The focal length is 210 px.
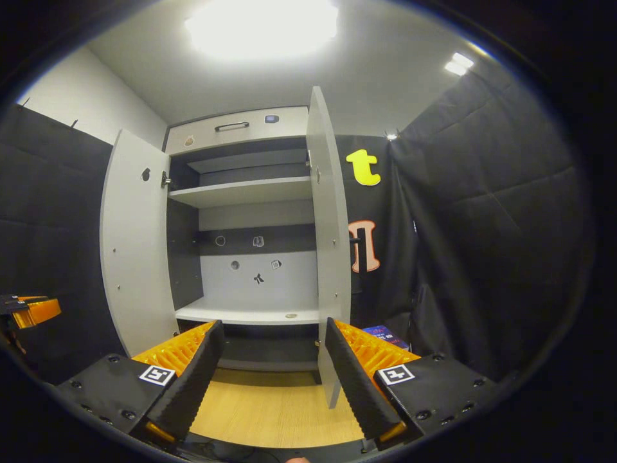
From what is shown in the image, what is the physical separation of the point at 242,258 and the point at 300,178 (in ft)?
0.612

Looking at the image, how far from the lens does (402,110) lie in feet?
2.219

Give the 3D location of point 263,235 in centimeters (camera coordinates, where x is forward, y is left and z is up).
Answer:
(33.9, 7.6, -0.7)

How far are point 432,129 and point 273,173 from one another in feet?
1.150

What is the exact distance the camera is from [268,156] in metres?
0.290

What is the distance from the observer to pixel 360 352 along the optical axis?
3.59 inches

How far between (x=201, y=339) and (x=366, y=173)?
0.497 metres

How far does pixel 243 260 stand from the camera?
1.095ft

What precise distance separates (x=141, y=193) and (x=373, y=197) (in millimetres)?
457

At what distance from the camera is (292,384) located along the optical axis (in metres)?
0.222

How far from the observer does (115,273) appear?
4.84 inches

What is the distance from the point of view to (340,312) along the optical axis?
0.123 m

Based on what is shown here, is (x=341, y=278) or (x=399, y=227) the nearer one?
(x=341, y=278)

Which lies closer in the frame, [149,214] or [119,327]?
[119,327]

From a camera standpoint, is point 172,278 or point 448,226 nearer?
point 172,278

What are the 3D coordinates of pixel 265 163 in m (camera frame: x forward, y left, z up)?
(0.319, 0.067, 0.128)

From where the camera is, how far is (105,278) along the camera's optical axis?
10.9 cm

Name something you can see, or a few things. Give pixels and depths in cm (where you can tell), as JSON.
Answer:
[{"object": "bare shelves", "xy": [243, 192], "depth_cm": 26.3}, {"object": "wooden floor", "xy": [267, 405]}, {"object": "book", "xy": [387, 336], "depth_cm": 28.8}]
